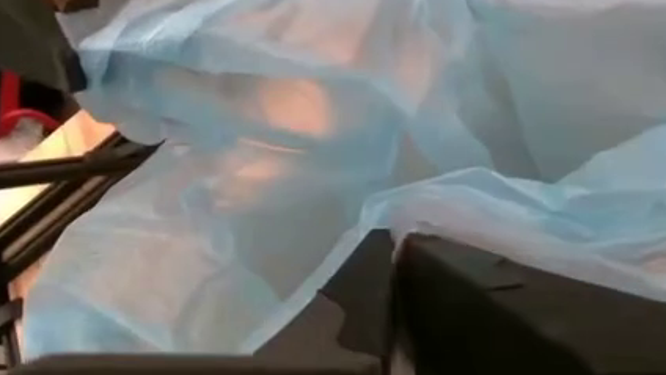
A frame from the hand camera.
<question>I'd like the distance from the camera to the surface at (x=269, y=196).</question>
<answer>17.3 cm</answer>
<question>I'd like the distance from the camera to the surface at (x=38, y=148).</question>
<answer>74.5 cm</answer>
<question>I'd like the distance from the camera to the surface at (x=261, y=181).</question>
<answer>17.4 cm</answer>
